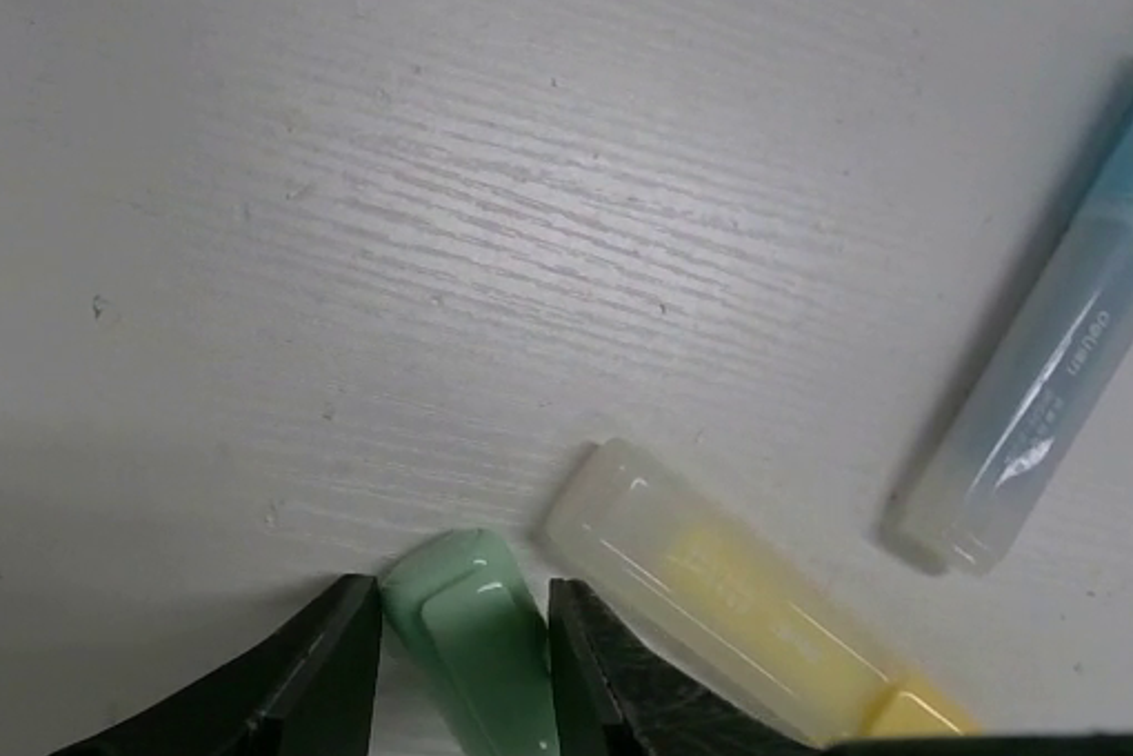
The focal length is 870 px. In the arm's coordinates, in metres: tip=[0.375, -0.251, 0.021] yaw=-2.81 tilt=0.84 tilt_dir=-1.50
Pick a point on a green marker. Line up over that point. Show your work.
Green marker: at (478, 643)
Going straight down, the gripper lands at: (460, 594)
Gap right in the picture ≈ 0.002 m
Gap up in the picture ≈ -0.008 m
Picture right, in the arm's axes = (cos(yaw), sin(yaw)) = (cos(-2.81), sin(-2.81)) = (-0.946, -0.326)
Picture up, in the arm's axes = (-sin(yaw), cos(yaw)) = (0.326, -0.946)
Move = gap right × picture right + gap up × picture up = 0.002 × (-0.946, -0.326) + (-0.008) × (0.326, -0.946) = (-0.005, 0.007) m
Goal = tip + move = (0.375, -0.251) + (-0.005, 0.007) = (0.370, -0.244) m
Distance to move = √((-0.005)² + 0.007²) = 0.009 m
Lined up to begin with (within 0.02 m)? 0.009 < 0.02, so yes
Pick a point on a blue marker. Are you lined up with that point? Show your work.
Blue marker: at (1056, 343)
Going straight down, the gripper lands at: (460, 594)
Gap right in the picture ≈ 0.119 m
Gap up in the picture ≈ 0.044 m
Picture right, in the arm's axes = (cos(yaw), sin(yaw)) = (cos(-2.81), sin(-2.81)) = (-0.946, -0.326)
Picture up, in the arm's axes = (-sin(yaw), cos(yaw)) = (0.326, -0.946)
Move = gap right × picture right + gap up × picture up = 0.119 × (-0.946, -0.326) + 0.044 × (0.326, -0.946) = (-0.098, -0.080) m
Goal = tip + move = (0.375, -0.251) + (-0.098, -0.080) = (0.277, -0.331) m
Distance to move = √((-0.098)² + (-0.080)²) = 0.127 m
Lined up (within 0.02 m)? 0.127 ≥ 0.02, so no
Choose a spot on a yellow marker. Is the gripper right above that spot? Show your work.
Yellow marker: at (734, 610)
Going straight down, the gripper lands at: (460, 594)
Gap right in the picture ≈ 0.052 m
Gap up in the picture ≈ -0.006 m
Picture right, in the arm's axes = (cos(yaw), sin(yaw)) = (cos(-2.81), sin(-2.81)) = (-0.946, -0.326)
Picture up, in the arm's axes = (-sin(yaw), cos(yaw)) = (0.326, -0.946)
Move = gap right × picture right + gap up × picture up = 0.052 × (-0.946, -0.326) + (-0.006) × (0.326, -0.946) = (-0.051, -0.011) m
Goal = tip + move = (0.375, -0.251) + (-0.051, -0.011) = (0.324, -0.262) m
Distance to move = √((-0.051)² + (-0.011)²) = 0.052 m
Lined up (within 0.02 m)? 0.052 ≥ 0.02, so no
